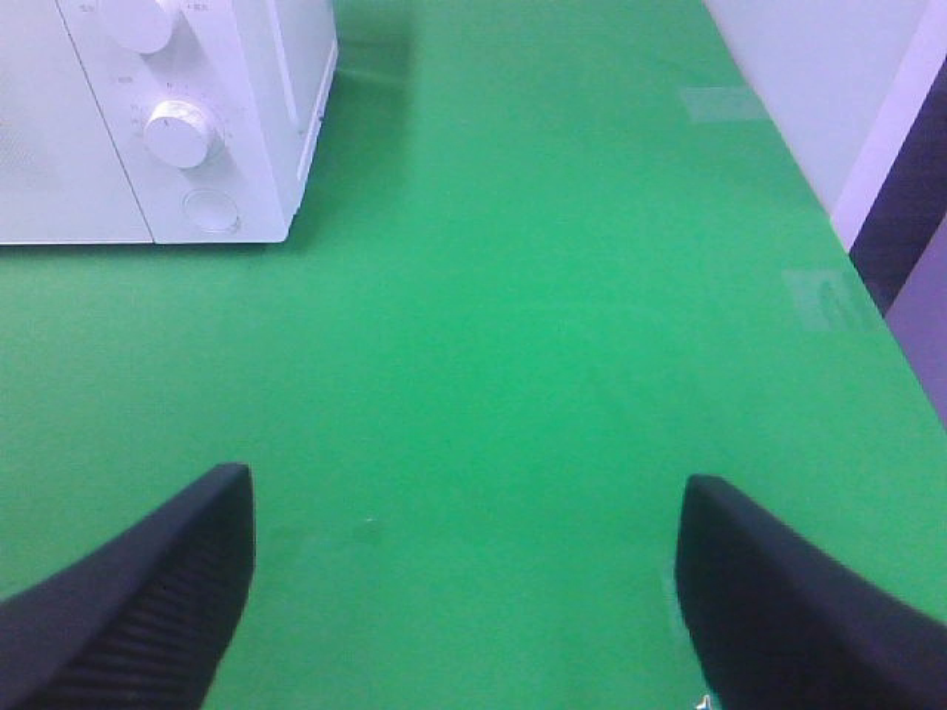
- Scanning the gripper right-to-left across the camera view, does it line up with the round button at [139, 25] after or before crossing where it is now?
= after
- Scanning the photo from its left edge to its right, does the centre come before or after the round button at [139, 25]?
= after
